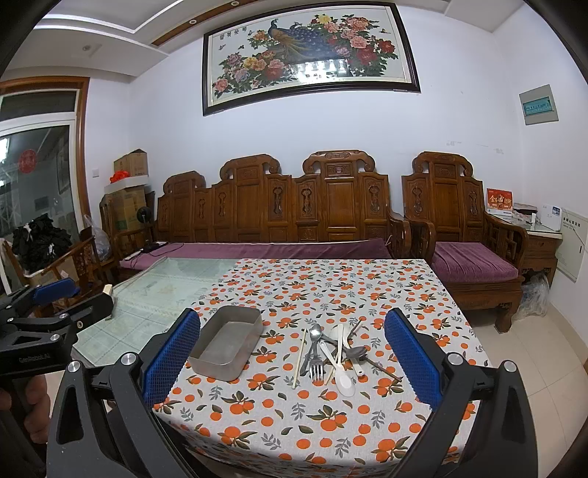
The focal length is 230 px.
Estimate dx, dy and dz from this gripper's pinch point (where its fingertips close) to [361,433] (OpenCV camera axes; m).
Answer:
(0.110, 0.261, 0.131)

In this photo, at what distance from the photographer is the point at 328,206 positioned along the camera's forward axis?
5.205ft

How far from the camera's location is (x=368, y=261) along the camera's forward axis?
922 millimetres

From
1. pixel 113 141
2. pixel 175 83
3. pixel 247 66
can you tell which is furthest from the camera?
pixel 113 141

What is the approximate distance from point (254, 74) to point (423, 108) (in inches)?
54.04

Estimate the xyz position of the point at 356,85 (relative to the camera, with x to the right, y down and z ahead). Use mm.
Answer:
(476, -1217, 1321)

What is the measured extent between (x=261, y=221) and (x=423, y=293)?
1.32 metres

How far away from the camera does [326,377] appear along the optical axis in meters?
0.39

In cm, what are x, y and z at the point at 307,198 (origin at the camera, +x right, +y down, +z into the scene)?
(11.1, -36.2, 162.0)

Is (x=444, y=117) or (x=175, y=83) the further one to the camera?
(x=175, y=83)

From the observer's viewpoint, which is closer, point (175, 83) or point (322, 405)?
point (322, 405)

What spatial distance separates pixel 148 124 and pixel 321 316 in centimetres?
258.1

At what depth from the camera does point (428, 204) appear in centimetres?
139.3

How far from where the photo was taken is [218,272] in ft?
3.11

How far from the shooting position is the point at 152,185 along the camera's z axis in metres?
2.04

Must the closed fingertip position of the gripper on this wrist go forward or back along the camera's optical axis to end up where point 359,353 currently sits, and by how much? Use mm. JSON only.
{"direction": "forward", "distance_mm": 274}

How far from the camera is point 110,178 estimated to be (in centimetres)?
170.6

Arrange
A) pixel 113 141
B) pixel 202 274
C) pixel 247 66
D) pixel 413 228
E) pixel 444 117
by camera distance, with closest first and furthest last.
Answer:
pixel 202 274 → pixel 413 228 → pixel 444 117 → pixel 247 66 → pixel 113 141

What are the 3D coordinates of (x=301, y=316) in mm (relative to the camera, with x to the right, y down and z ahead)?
(26, 189, 609)

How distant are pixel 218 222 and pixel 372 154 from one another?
133.4 centimetres

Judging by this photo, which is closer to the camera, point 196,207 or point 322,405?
point 322,405

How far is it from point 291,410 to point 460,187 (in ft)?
5.70

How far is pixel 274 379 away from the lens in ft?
1.32

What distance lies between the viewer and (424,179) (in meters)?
1.38

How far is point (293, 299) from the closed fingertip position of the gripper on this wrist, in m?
0.58

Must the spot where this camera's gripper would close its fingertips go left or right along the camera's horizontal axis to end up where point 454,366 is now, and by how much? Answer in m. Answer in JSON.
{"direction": "right", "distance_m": 0.059}

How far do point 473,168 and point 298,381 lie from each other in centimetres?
185.2
